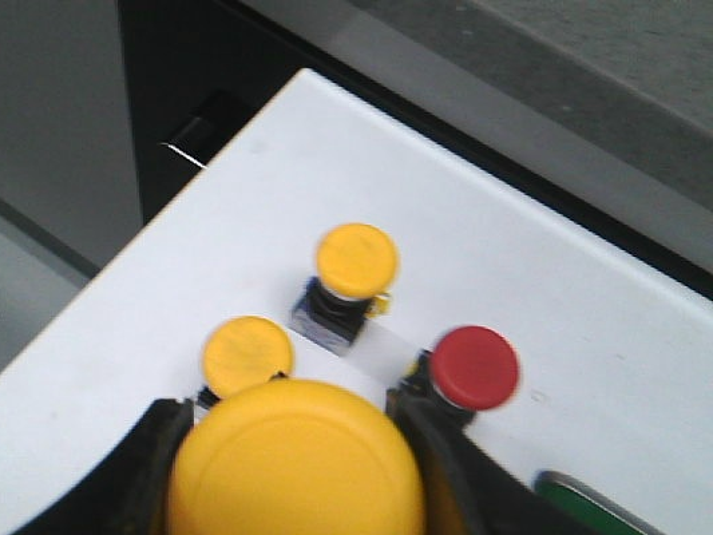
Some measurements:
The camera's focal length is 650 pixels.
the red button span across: 3.6 cm
